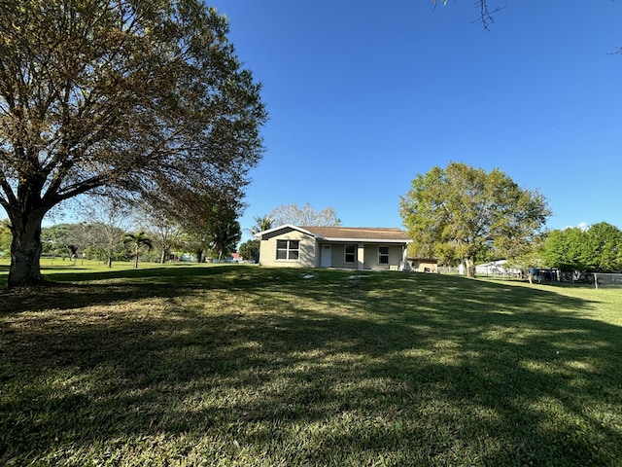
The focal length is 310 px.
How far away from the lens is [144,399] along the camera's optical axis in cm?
276

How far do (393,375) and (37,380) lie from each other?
3.67 m

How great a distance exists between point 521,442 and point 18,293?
10119mm

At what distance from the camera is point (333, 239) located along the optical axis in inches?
827

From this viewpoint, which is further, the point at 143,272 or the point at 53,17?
the point at 143,272

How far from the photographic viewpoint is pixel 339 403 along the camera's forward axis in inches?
110

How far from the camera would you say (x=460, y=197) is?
2758cm

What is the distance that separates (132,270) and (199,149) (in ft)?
32.2

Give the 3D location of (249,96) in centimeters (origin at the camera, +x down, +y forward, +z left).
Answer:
(-416, 933, 188)

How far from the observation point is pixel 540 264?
116 feet

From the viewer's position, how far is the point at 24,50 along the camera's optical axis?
469 centimetres

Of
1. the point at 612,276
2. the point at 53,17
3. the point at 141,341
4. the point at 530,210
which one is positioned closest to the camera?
the point at 141,341

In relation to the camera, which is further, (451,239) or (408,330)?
(451,239)

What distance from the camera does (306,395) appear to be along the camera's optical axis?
2.93 m

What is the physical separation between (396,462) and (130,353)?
3.32m

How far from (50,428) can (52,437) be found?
148 mm

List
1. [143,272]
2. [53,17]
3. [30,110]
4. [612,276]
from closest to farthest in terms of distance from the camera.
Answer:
1. [53,17]
2. [30,110]
3. [143,272]
4. [612,276]

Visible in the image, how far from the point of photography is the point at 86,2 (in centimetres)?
573

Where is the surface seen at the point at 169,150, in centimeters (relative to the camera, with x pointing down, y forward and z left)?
(-232, 853, 394)

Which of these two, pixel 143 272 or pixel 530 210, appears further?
pixel 530 210

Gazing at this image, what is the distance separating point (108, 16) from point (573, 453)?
9770 mm

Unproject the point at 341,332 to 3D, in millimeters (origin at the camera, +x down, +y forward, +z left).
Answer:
(1665, 5164, -517)

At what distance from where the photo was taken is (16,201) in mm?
8430
